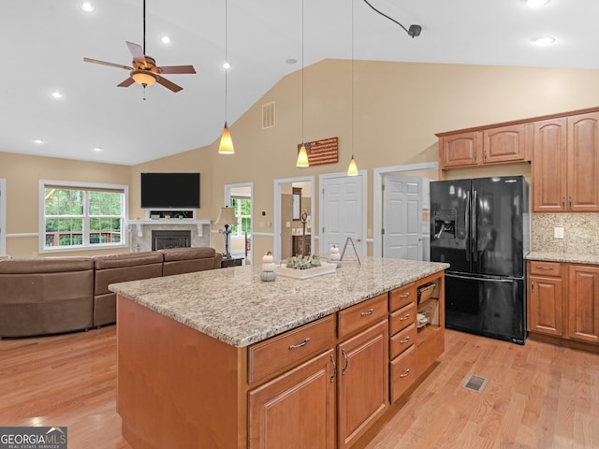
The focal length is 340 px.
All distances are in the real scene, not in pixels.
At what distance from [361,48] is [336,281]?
3716 mm

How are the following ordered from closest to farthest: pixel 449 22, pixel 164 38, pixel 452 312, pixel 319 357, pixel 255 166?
pixel 319 357
pixel 449 22
pixel 452 312
pixel 164 38
pixel 255 166

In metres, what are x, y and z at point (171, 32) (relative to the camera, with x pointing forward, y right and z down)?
(4.57, -1.72, -2.59)

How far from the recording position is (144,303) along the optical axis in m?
1.73

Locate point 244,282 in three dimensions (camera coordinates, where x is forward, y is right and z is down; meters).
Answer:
(2.26, -0.36, 0.38)

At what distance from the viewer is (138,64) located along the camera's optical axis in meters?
2.89

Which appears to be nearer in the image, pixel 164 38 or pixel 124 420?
pixel 124 420

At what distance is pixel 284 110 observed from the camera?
655cm

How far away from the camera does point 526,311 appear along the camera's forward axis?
3.57 meters

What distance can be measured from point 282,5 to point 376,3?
1050 mm

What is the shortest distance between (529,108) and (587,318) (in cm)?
236

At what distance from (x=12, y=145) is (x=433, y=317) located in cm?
834

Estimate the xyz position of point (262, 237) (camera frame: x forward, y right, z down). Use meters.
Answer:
(7.04, -0.77, 0.26)

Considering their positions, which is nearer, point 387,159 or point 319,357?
point 319,357

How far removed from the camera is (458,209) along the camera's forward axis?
3.81 metres

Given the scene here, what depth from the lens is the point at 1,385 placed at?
2617 mm

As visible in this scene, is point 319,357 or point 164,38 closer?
point 319,357

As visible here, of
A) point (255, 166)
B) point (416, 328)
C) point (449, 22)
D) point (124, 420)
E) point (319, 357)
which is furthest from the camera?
point (255, 166)

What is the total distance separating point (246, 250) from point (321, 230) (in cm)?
452

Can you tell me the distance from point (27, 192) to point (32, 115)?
2.44m

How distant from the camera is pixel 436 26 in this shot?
10.8ft

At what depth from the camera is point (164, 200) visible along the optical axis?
819cm

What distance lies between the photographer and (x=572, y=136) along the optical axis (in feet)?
11.1
